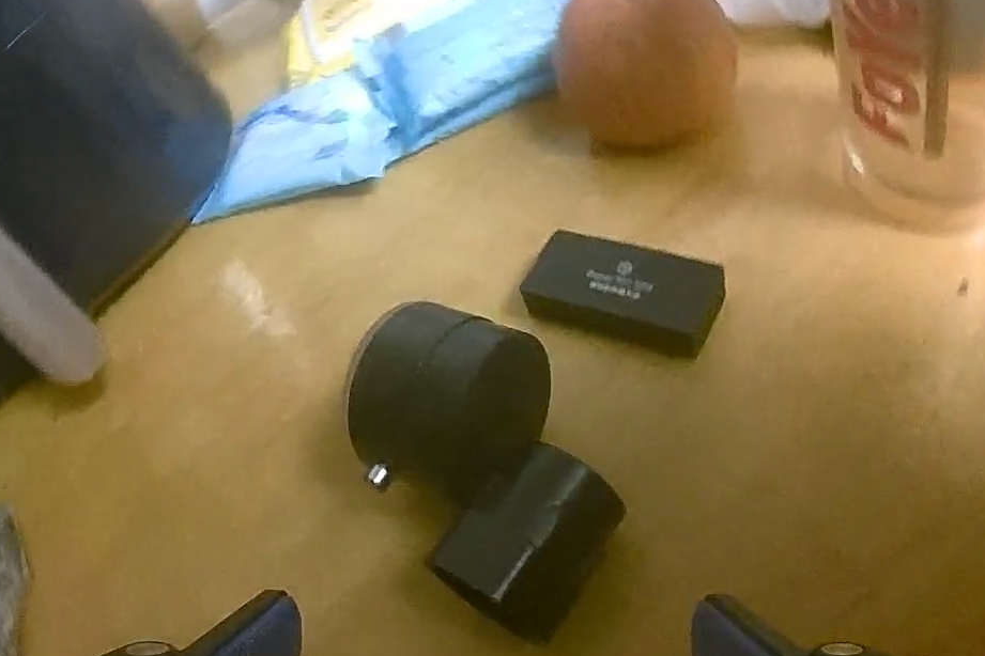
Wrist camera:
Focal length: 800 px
1. Quick one: is the flat black box under 0.021 metres wide? Reply YES or NO.
NO.
2. Say the depth of the flat black box. Use metres.
0.265
3. So how far is the worktop at (772, 461) from the flat black box at (621, 295)? Use metres.
0.076
